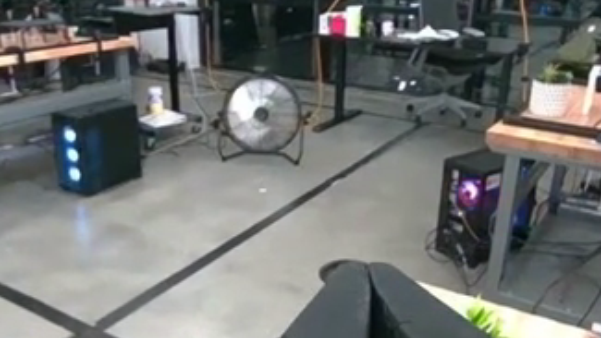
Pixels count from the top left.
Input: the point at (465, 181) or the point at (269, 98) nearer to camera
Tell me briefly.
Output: Closer: the point at (465, 181)
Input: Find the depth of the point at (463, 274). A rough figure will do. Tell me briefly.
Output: Roughly 2.2 meters from the viewpoint.
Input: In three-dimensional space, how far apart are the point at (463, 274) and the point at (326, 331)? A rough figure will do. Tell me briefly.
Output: Roughly 2.3 meters in a straight line.
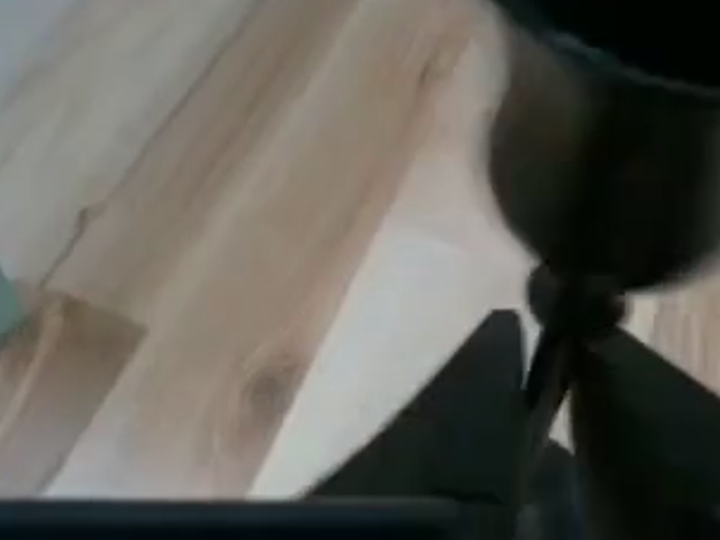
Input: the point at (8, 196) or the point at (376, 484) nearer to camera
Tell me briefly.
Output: Closer: the point at (376, 484)
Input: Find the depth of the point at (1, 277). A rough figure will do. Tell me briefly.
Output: Roughly 0.2 meters from the viewpoint.
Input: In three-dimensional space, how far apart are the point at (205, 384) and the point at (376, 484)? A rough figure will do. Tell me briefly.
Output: Roughly 0.2 meters in a straight line.
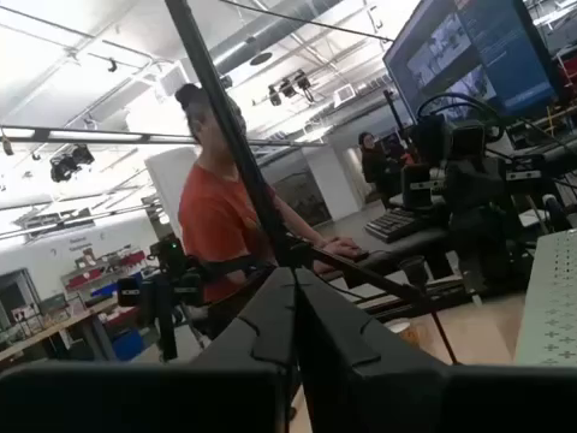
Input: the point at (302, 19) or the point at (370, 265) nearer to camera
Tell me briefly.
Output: Closer: the point at (370, 265)
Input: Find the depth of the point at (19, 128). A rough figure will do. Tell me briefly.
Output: Roughly 3.6 meters from the viewpoint.
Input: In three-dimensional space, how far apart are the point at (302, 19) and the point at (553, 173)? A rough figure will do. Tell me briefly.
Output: Roughly 3.4 meters in a straight line.
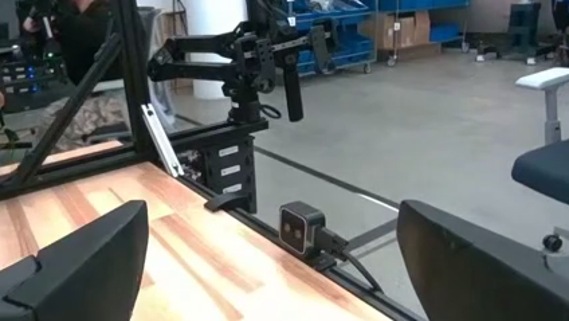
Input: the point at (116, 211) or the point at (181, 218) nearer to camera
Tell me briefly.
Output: Closer: the point at (116, 211)
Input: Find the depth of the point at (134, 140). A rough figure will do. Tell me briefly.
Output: Roughly 0.8 meters from the viewpoint.
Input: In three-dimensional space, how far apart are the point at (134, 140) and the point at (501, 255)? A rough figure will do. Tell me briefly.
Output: Roughly 0.8 meters in a straight line.
